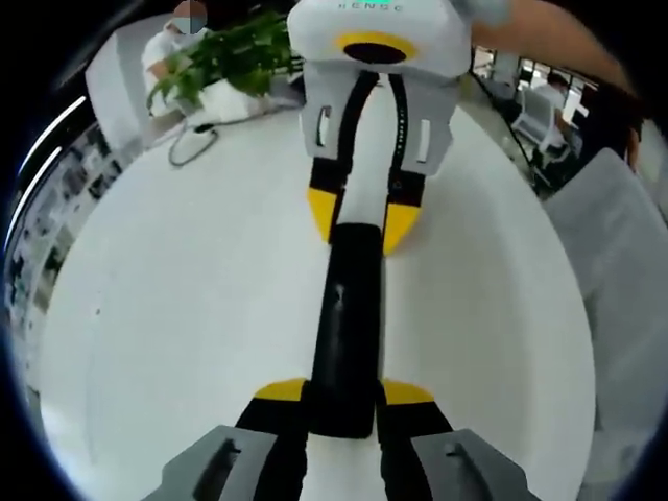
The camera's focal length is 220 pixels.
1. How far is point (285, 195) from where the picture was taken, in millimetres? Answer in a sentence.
I'd say 231 millimeters.
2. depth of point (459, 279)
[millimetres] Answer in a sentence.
The depth is 167 millimeters.
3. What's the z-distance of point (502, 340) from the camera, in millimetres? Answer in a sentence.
It's 136 millimeters away.
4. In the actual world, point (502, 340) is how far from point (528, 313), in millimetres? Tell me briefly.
43 millimeters
